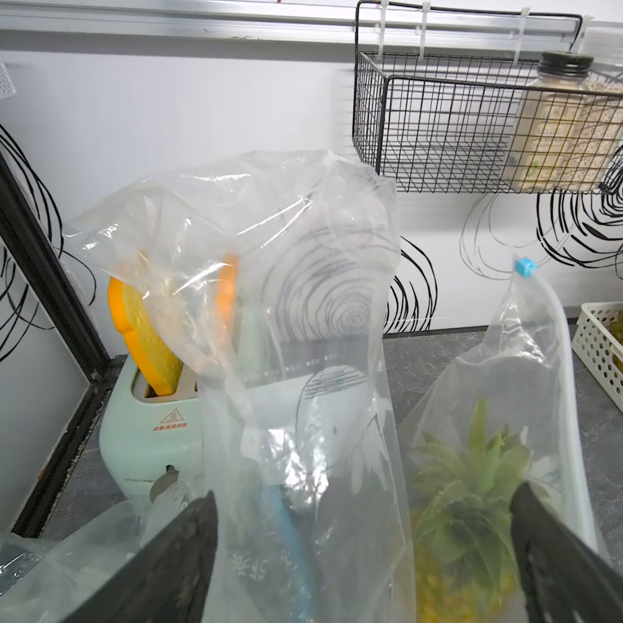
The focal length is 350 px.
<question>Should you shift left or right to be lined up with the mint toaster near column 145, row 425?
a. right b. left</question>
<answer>b</answer>
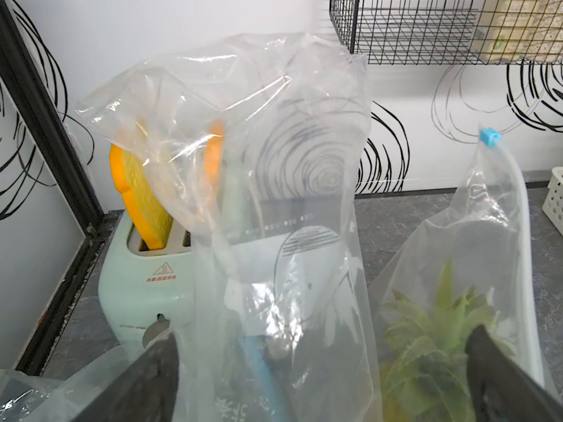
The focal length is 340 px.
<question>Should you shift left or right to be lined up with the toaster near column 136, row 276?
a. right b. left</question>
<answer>b</answer>
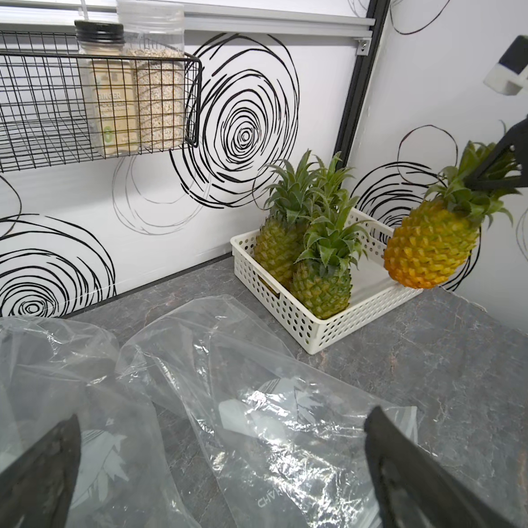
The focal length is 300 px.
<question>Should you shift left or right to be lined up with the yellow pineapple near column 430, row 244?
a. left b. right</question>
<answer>b</answer>
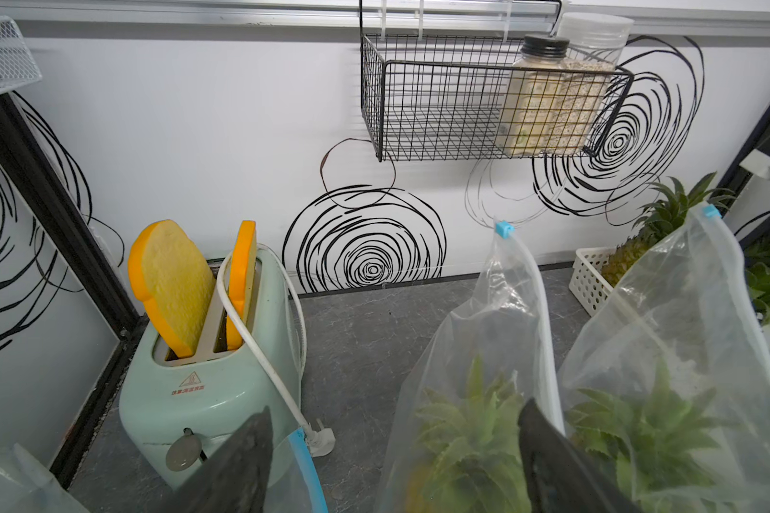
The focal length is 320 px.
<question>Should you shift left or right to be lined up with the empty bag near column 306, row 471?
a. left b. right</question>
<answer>a</answer>
